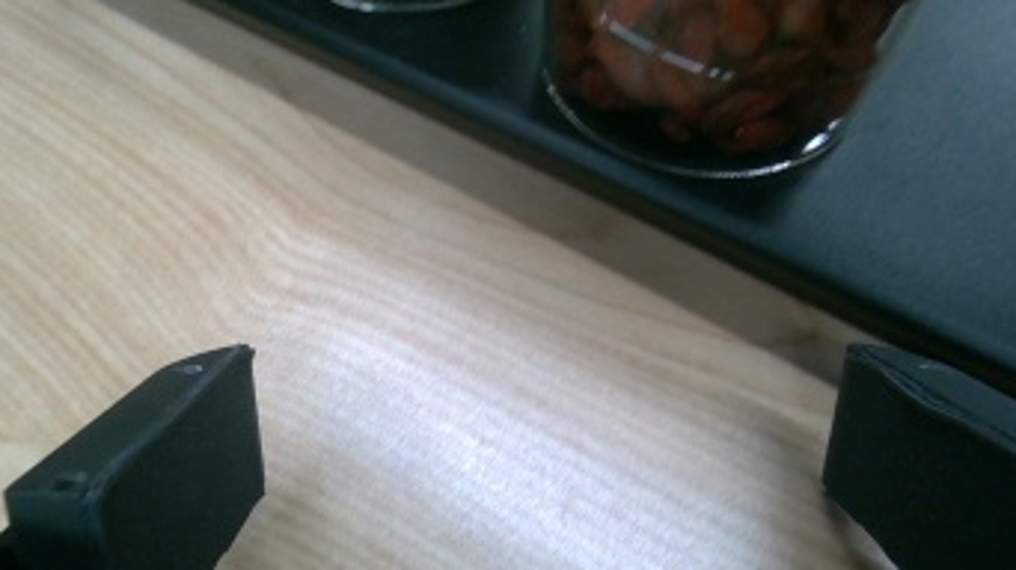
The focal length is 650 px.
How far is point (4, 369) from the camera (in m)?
0.117
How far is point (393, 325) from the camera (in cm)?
11.8
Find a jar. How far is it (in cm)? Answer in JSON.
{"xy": [711, 66], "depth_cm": 10.3}
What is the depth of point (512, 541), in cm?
9.8
